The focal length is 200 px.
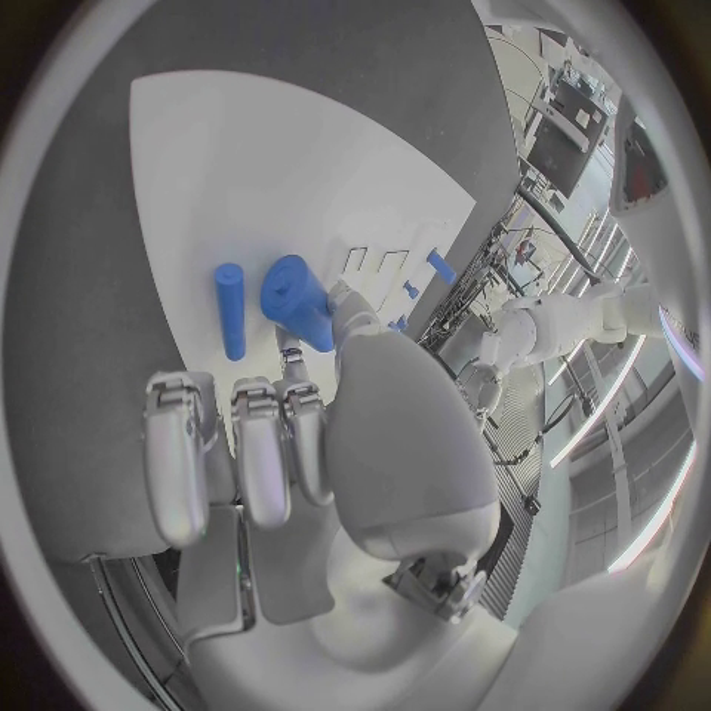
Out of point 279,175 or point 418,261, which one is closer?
point 279,175

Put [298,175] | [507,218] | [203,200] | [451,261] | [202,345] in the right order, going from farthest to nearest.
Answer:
[507,218] > [451,261] > [202,345] > [298,175] > [203,200]

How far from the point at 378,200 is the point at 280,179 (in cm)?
7.7

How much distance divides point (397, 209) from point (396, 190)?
0.69 inches

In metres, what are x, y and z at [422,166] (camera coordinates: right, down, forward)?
(0.060, -0.124, 0.129)

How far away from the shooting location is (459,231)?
11.31 inches

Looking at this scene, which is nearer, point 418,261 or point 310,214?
point 310,214

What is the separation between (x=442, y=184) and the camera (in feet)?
0.532

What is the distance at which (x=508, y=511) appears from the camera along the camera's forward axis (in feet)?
3.498

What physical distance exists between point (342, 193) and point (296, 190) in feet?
0.103

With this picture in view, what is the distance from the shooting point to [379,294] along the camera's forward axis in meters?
0.227

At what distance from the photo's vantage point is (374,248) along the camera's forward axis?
163 millimetres

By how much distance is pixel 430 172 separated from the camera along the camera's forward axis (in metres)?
0.140

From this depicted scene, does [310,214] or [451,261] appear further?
[451,261]

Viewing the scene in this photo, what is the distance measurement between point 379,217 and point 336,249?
42 mm

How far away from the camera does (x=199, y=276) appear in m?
0.080

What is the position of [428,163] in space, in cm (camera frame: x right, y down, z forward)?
(6.7, -12.9, 13.1)

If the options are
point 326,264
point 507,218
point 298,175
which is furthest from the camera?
point 507,218

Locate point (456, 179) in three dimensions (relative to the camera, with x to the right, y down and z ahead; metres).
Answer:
(0.126, -0.164, 0.179)

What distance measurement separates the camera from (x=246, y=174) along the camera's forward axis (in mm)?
66

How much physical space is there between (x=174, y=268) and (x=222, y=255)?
2.5 centimetres

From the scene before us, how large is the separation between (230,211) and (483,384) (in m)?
0.410

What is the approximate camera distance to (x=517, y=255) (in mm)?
793
